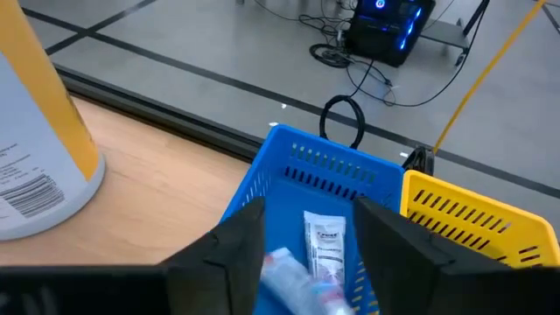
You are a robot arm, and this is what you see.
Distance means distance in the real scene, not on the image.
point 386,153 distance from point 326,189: 1.39 m
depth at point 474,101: 2.03 m
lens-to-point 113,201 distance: 0.24 m
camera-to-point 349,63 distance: 2.08 m
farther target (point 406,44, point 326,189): point 406,44
